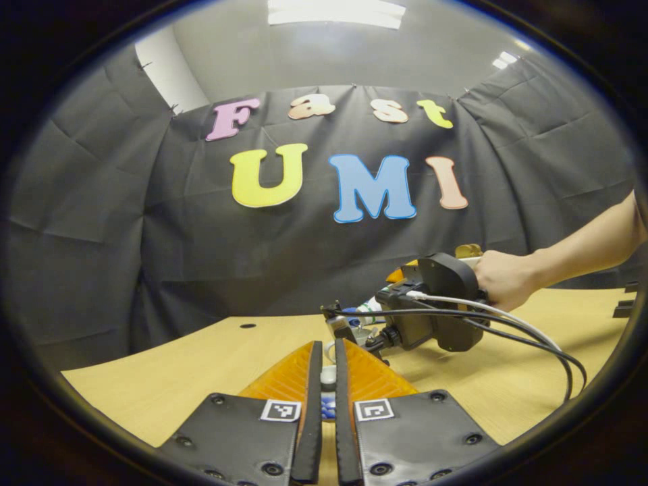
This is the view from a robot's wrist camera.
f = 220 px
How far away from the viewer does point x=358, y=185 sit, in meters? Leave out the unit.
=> 0.855
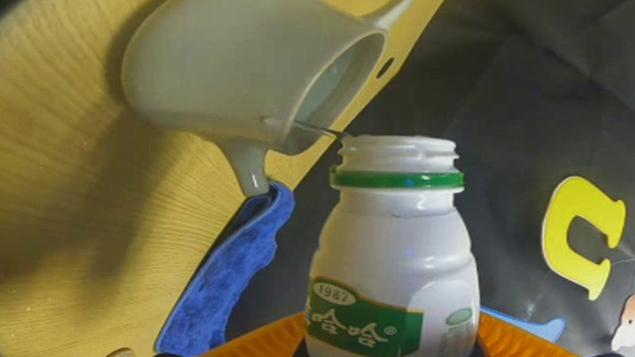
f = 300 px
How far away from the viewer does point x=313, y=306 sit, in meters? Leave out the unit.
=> 0.090
